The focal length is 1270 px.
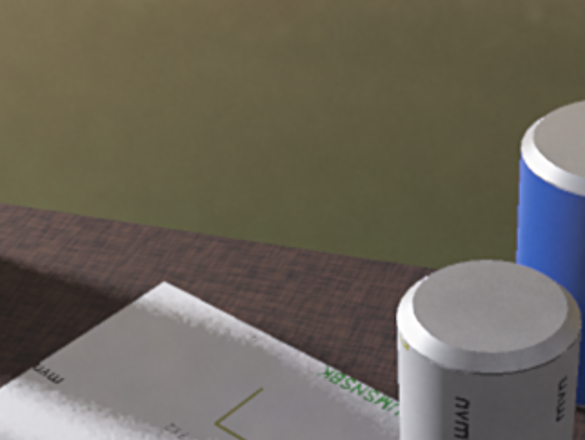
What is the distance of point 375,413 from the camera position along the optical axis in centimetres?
53.6

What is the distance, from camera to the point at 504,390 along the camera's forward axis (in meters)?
0.358

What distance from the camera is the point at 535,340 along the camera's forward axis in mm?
359

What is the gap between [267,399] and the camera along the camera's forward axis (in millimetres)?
549

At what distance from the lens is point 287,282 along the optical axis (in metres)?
0.621

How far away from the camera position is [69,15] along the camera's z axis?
90.0 centimetres

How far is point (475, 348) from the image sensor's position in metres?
0.358

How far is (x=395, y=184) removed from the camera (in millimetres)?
880
